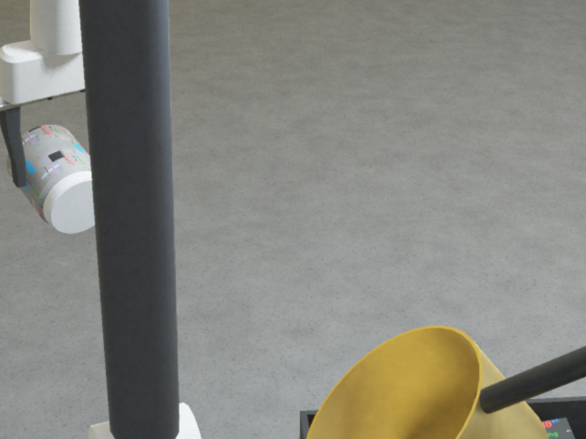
<question>Determine the additional camera distance of pixel (50, 48) over pixel (157, 395).
[1] 68mm
[2] 125mm</question>
<answer>2</answer>
<question>Determine the additional camera distance of pixel (251, 427) over the jar at (57, 178).
[1] 197mm
[2] 108mm</question>
<answer>1</answer>
<question>Determine the additional camera distance of pixel (521, 146) over pixel (357, 433).
[1] 1010mm
[2] 532mm</question>
<answer>1</answer>
